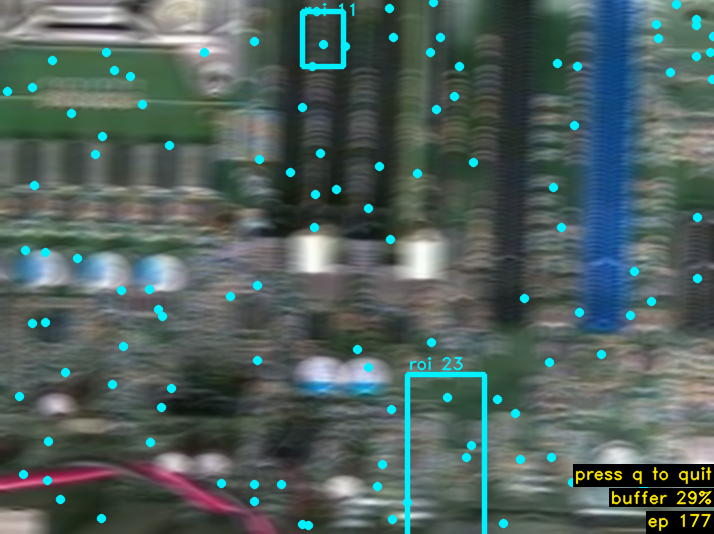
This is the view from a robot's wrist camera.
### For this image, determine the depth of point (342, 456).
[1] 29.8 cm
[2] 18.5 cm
2

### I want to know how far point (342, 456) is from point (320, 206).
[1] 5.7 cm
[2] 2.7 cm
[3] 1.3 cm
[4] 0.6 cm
1

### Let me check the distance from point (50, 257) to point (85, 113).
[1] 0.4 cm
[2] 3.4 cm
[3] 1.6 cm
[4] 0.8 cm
2

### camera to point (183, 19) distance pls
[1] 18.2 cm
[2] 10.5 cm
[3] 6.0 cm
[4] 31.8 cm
1

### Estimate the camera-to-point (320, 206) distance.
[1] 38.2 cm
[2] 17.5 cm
2

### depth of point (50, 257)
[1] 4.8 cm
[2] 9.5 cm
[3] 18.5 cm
3

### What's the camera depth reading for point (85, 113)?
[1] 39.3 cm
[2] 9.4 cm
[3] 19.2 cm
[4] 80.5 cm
3

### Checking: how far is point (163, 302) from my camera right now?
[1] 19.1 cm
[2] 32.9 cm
1

